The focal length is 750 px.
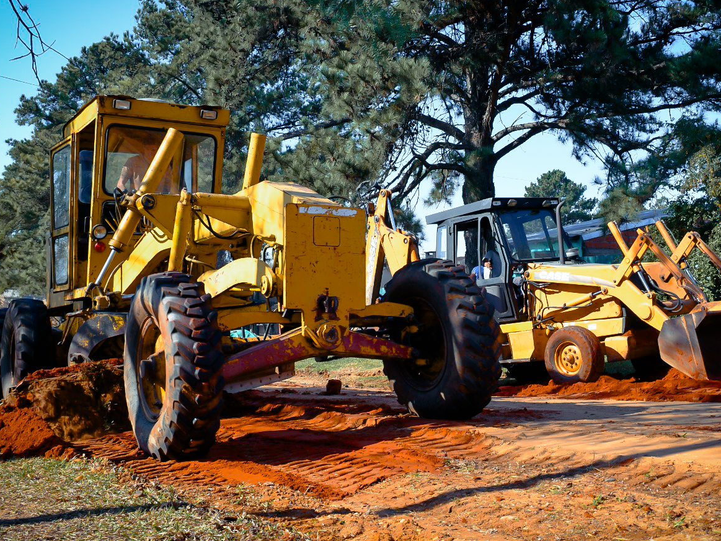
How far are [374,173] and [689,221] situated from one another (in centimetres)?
749

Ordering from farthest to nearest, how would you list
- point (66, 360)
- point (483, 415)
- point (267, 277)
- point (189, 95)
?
point (189, 95) > point (66, 360) > point (483, 415) > point (267, 277)

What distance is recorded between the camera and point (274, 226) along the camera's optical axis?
6612mm

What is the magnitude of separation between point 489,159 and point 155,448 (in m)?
13.6

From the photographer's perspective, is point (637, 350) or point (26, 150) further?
point (26, 150)

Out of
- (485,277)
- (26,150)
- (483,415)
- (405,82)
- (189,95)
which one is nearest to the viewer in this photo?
(483,415)

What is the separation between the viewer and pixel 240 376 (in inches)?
250

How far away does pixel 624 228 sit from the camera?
2196 centimetres

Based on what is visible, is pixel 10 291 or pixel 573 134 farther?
pixel 10 291

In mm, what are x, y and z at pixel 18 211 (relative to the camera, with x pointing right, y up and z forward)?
(-17639, 3076, 39686)

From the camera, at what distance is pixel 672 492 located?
457cm

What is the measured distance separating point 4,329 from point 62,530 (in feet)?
20.6

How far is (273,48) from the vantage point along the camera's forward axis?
61.0 ft

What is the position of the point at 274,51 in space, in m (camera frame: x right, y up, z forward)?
(-2.12, 5.42, 18.66)

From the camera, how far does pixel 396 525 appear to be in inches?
160

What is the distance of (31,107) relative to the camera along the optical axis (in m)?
41.2

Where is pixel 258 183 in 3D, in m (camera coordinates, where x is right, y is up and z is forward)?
(-0.97, 0.83, 7.20)

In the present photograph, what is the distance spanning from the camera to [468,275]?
7279mm

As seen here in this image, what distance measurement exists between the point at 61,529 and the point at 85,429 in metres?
3.38

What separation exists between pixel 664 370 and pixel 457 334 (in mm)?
5945

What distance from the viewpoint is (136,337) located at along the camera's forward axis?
21.6ft

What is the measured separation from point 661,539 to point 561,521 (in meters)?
0.57

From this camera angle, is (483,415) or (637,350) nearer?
(483,415)
